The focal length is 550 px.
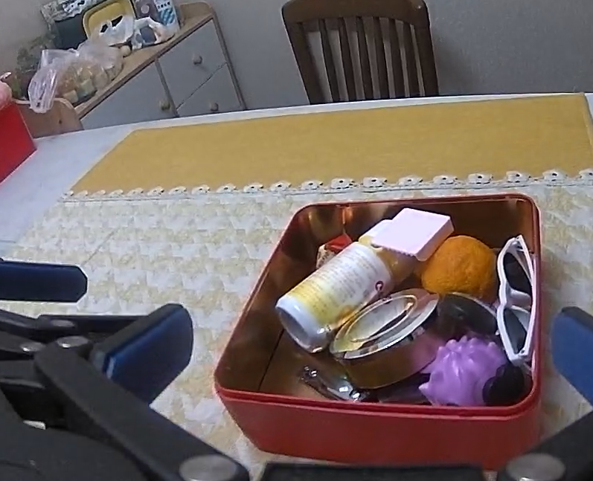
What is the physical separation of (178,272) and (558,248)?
0.341m

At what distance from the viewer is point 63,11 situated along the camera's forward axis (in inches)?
47.38

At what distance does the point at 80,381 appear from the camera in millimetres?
80

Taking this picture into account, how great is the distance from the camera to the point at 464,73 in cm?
129.3

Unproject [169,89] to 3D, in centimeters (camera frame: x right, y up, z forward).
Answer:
(-30.5, 34.6, 124.5)

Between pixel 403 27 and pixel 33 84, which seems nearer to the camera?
pixel 33 84

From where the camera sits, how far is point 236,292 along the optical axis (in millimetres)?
478

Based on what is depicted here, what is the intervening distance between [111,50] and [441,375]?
3.585ft

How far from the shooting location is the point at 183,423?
37.6 cm

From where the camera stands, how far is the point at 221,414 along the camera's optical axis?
375 mm

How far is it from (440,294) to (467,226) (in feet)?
0.257

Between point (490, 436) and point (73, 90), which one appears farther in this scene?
point (73, 90)

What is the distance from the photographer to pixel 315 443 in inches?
12.07

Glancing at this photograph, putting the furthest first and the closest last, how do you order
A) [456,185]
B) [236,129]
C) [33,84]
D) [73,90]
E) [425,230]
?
[73,90] → [33,84] → [236,129] → [456,185] → [425,230]

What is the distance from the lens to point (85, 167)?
817 millimetres

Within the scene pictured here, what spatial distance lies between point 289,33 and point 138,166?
763 millimetres

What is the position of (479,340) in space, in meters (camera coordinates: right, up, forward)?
(0.099, -0.057, 0.292)
